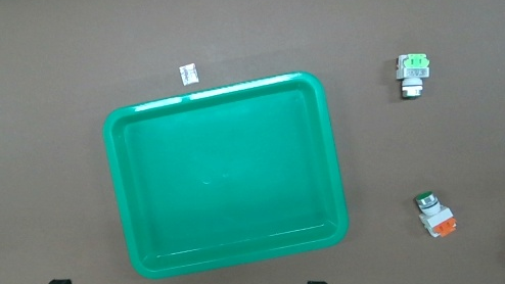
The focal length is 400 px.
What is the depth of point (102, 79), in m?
0.61
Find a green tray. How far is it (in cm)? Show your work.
Position in the image: (227, 179)
Edges: (116, 199), (335, 154)
Size in the image = sqrt((335 - 116)**2 + (199 - 154)**2) = 224 px
Actual size ~ 33.3 cm
Distance from the camera = focal length * actual size / size in the image = 400 * 33.3 / 224 = 59.5 cm
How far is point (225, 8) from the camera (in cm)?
59.6
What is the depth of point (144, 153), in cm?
61.8
